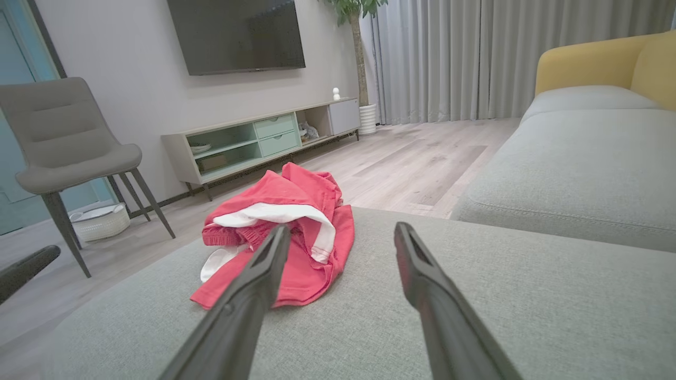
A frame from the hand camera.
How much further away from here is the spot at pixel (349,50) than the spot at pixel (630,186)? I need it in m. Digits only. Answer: 2.85
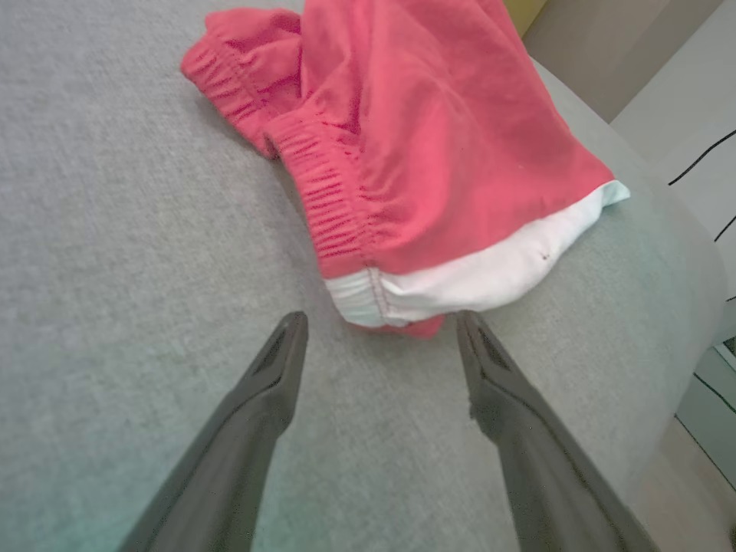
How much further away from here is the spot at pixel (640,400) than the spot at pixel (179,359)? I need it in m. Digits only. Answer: 0.09
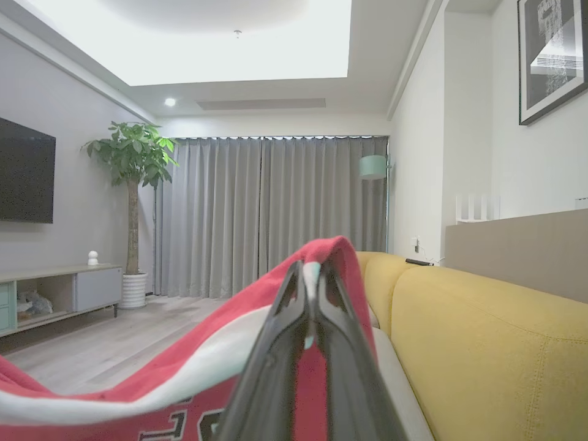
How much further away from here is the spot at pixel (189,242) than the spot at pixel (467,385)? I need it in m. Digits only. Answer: 3.33
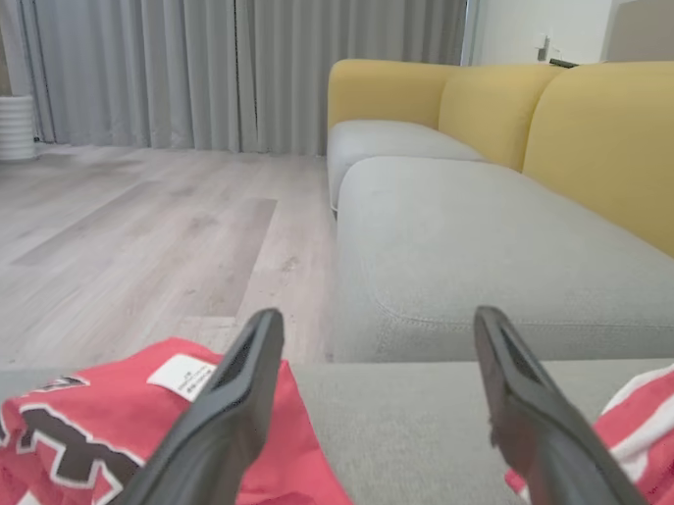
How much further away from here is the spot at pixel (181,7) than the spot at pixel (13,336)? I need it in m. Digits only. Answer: 2.21
